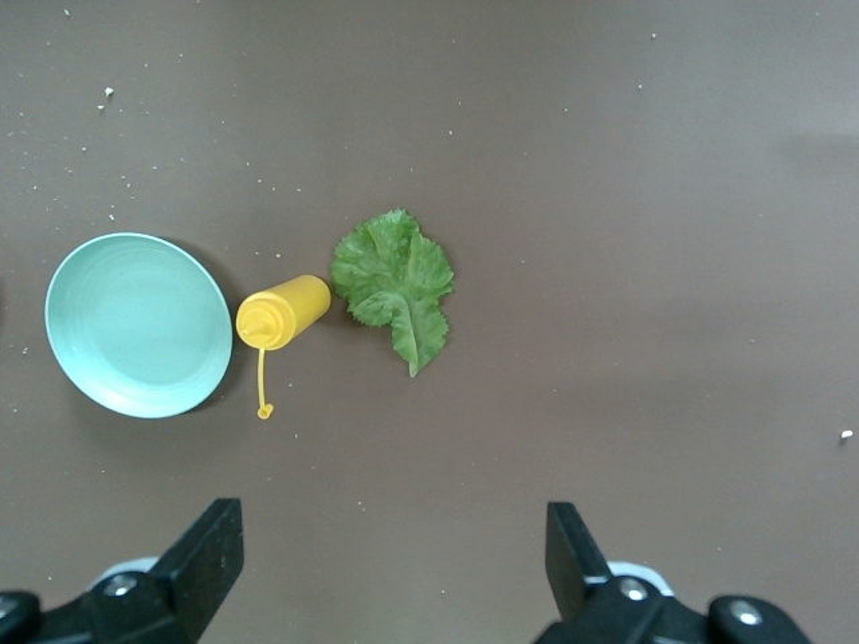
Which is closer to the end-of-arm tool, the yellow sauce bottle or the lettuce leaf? the yellow sauce bottle
